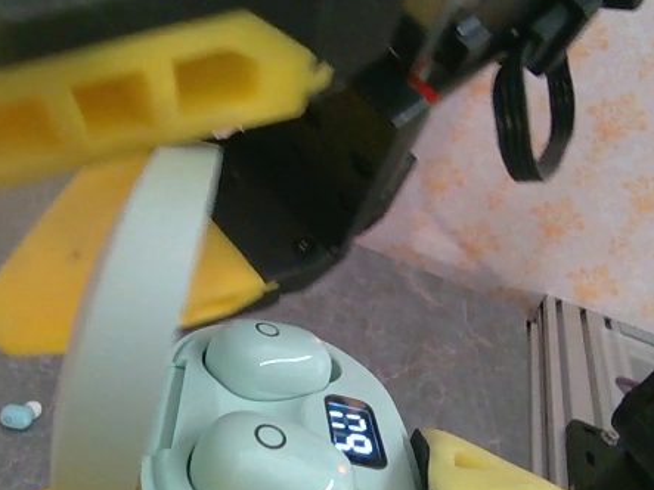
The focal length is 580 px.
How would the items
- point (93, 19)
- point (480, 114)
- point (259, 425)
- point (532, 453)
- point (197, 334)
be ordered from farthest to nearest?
point (480, 114) → point (532, 453) → point (197, 334) → point (259, 425) → point (93, 19)

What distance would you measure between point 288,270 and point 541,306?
65.6cm

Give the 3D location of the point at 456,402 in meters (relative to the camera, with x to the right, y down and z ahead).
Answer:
(0.117, 0.142, 0.534)

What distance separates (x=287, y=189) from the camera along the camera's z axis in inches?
5.81

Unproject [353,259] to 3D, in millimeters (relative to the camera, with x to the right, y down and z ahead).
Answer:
(30, 17, 687)

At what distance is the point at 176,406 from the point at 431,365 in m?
0.509

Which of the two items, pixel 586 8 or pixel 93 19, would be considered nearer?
pixel 93 19

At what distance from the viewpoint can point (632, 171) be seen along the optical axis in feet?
2.133

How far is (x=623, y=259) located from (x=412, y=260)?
0.784 feet

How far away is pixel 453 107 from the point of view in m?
0.670

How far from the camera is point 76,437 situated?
5.3 cm

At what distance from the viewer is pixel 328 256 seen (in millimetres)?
146

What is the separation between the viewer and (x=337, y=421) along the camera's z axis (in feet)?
0.290

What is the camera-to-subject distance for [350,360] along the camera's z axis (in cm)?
10.8

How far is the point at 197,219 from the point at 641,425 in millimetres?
425

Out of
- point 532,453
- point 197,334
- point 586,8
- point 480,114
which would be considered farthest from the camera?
point 480,114

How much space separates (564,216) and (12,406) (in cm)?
59.6

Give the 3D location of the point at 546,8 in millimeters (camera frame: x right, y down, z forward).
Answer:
(47, -51, 130)

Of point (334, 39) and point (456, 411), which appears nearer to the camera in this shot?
point (334, 39)

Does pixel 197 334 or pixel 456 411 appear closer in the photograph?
pixel 197 334

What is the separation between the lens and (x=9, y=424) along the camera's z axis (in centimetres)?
37.3

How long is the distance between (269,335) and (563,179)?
64.6 centimetres

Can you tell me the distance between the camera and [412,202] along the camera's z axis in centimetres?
73.4
